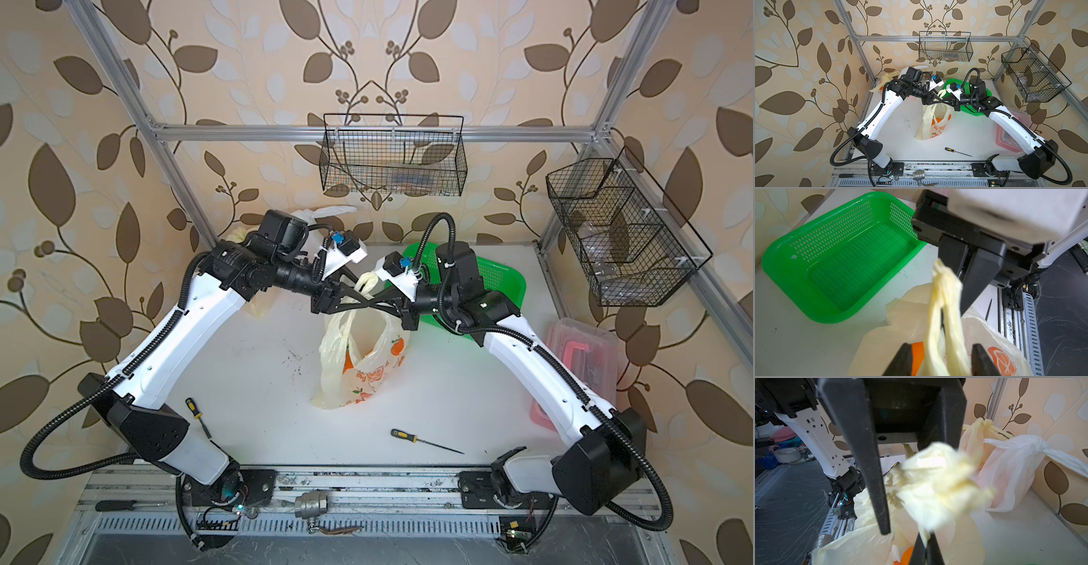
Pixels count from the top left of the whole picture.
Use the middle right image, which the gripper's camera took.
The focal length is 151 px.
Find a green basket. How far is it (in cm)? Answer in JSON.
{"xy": [780, 281], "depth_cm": 33.1}
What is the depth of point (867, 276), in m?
0.46
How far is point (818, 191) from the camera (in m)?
0.58
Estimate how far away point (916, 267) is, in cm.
51.3
